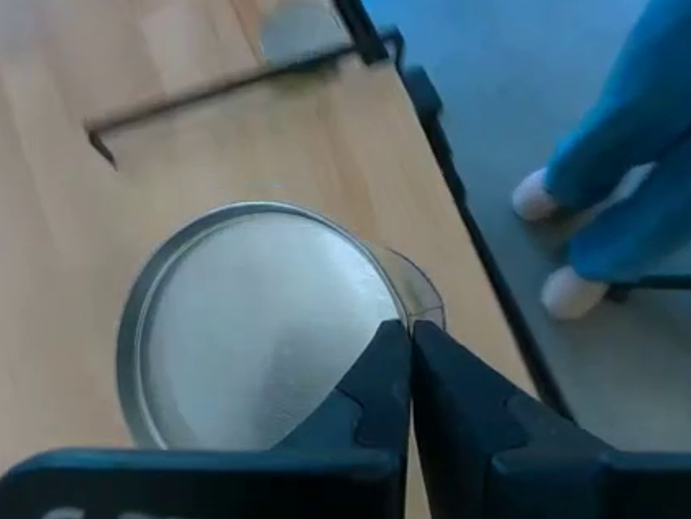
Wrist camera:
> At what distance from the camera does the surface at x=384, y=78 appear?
0.361 meters
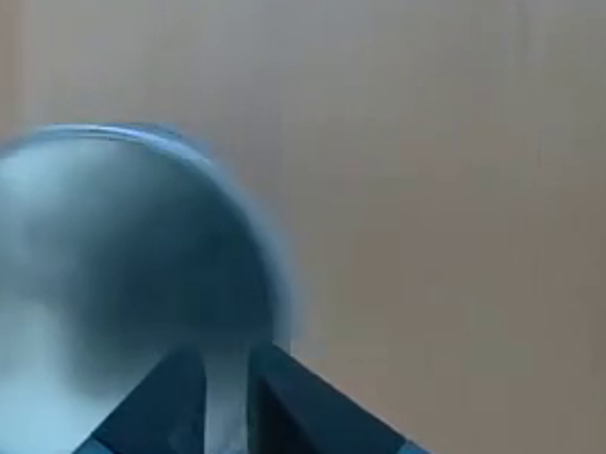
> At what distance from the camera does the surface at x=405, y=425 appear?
0.232 meters
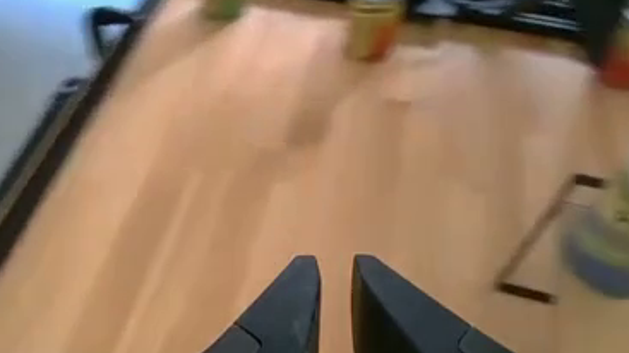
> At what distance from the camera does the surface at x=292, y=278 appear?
0.091 meters
